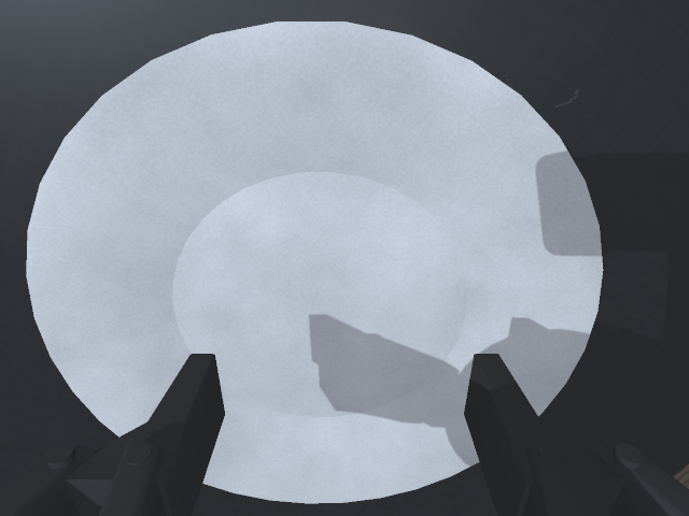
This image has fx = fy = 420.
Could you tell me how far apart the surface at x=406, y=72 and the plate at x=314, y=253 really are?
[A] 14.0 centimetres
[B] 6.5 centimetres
B
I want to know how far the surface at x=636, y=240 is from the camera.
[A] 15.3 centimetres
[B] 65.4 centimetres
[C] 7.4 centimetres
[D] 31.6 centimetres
A
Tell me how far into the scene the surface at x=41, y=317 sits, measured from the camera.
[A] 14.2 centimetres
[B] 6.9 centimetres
A
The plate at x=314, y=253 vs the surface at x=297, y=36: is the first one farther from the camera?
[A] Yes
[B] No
A
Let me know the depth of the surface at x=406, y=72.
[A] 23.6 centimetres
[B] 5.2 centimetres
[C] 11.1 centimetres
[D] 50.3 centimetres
C
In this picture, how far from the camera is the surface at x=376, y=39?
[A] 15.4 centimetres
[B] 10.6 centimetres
B
